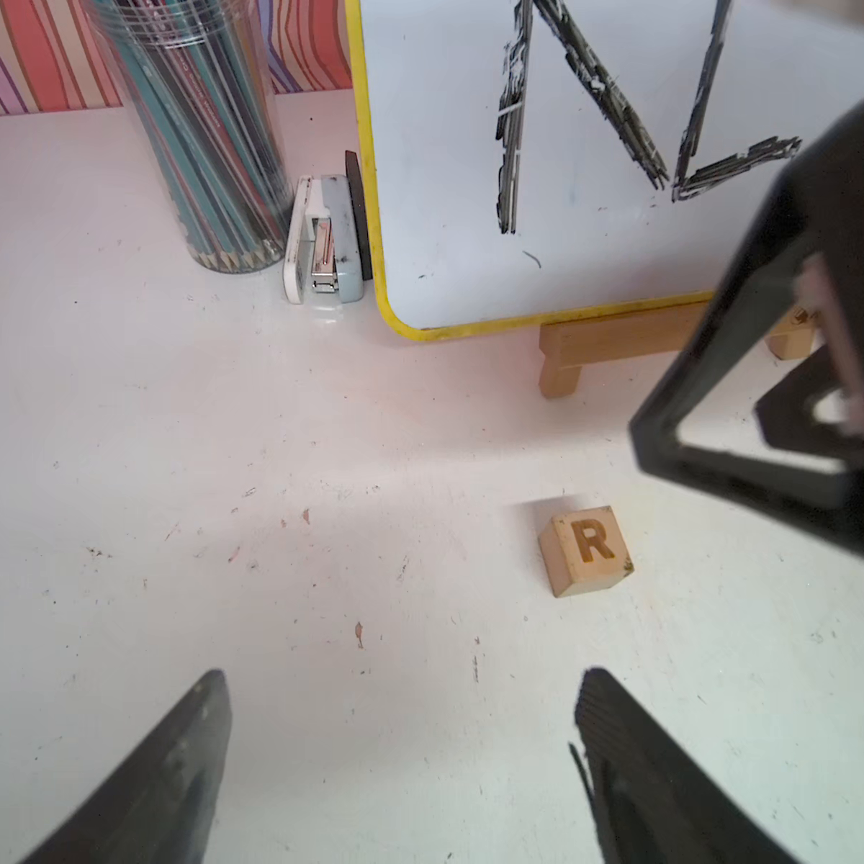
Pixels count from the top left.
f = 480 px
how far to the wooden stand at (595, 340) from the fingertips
0.201 meters.

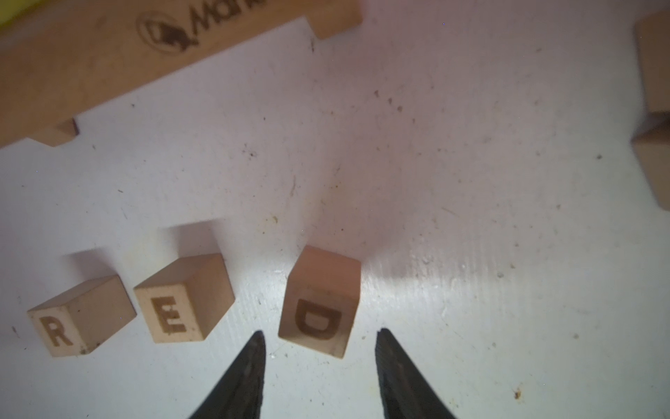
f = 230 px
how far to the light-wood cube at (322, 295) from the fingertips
0.019 meters.

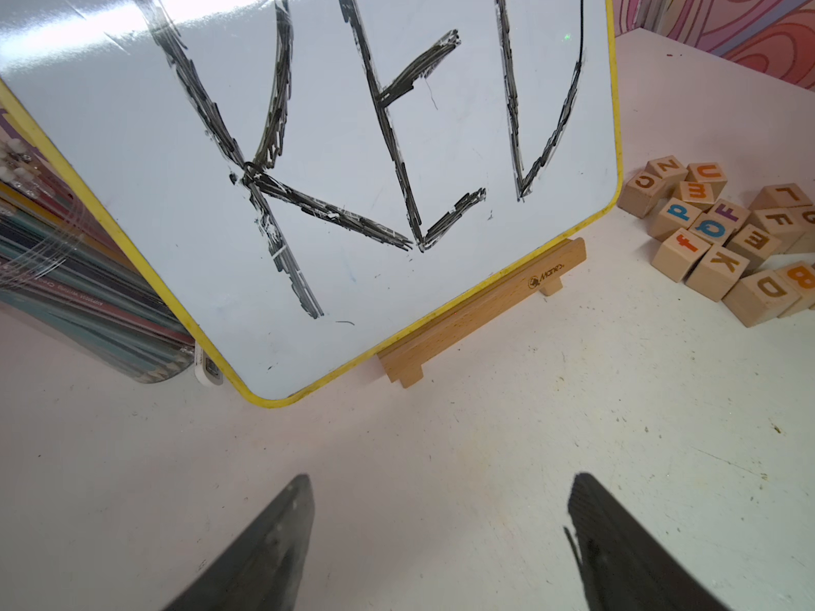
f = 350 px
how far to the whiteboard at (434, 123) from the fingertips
0.201 meters.

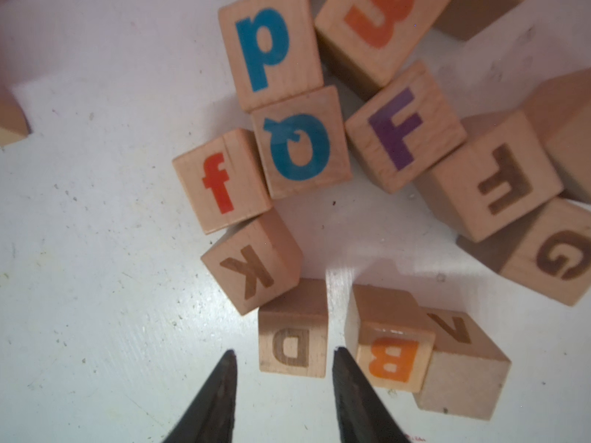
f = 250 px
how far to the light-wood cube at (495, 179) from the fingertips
0.093 meters.

